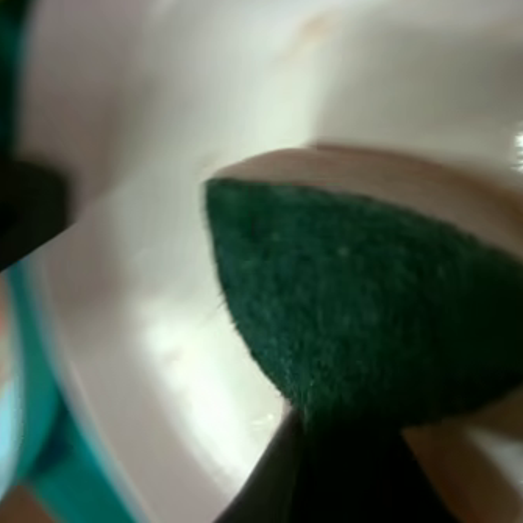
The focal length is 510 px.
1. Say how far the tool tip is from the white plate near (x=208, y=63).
0.077 meters
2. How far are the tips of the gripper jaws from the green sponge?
0.033 meters
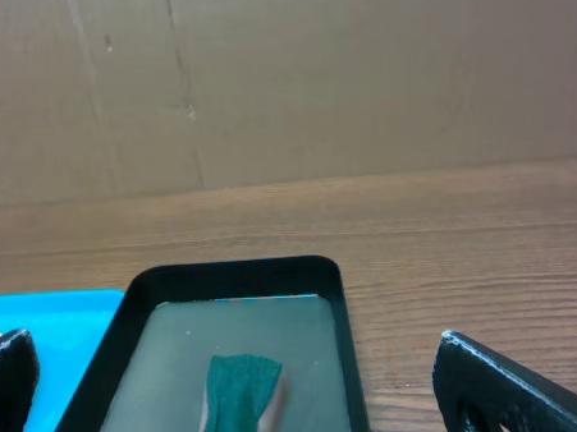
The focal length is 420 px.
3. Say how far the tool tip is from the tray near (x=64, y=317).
0.369 meters
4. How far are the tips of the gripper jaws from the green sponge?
0.201 meters
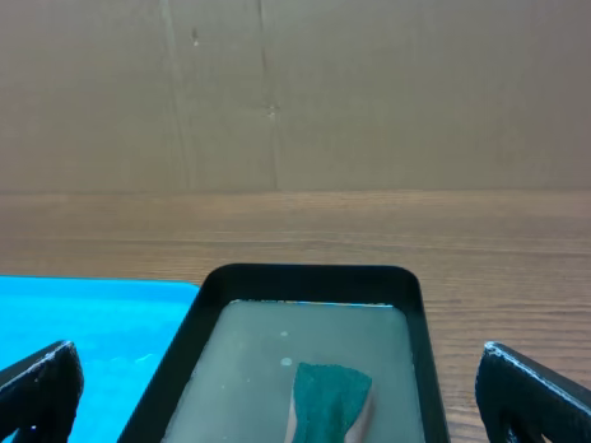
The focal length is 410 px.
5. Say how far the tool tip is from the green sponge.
0.222 meters
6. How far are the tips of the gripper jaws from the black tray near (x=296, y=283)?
0.296 meters
